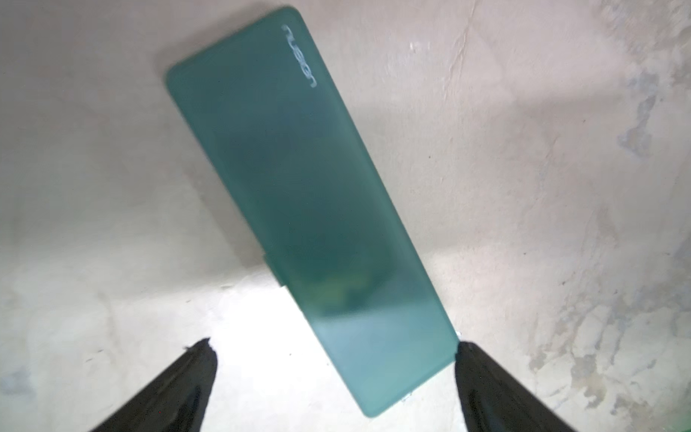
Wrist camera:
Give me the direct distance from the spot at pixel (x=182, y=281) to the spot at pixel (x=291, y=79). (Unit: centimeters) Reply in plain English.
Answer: About 11.3 cm, straight-line.
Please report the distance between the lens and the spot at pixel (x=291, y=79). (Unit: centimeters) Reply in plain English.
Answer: Roughly 11.3 cm.
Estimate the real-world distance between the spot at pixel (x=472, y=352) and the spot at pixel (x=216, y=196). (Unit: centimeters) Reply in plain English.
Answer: My estimate is 13.3 cm.
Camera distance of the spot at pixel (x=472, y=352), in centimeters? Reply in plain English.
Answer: Approximately 9.2 cm.
